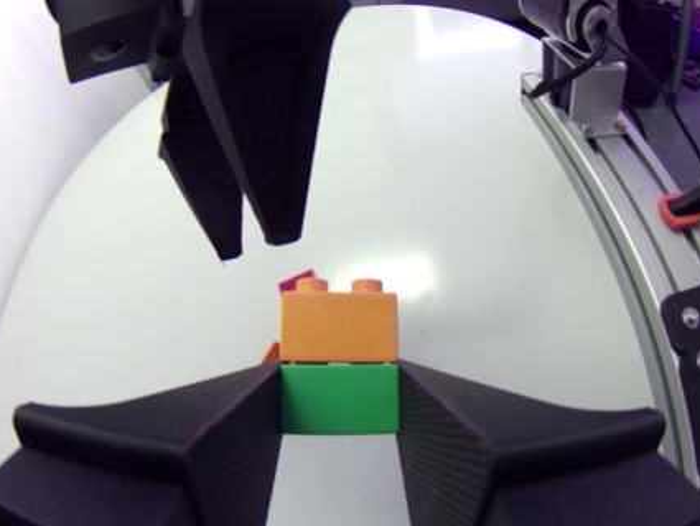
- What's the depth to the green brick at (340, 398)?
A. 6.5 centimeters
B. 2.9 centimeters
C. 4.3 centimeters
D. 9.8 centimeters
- D
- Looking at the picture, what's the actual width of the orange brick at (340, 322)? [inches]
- 0.8 inches
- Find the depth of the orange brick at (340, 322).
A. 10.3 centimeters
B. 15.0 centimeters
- A
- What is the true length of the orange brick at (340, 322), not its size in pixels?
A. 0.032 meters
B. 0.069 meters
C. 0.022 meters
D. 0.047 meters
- A
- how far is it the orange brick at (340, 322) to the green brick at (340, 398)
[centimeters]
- 2.1 centimeters
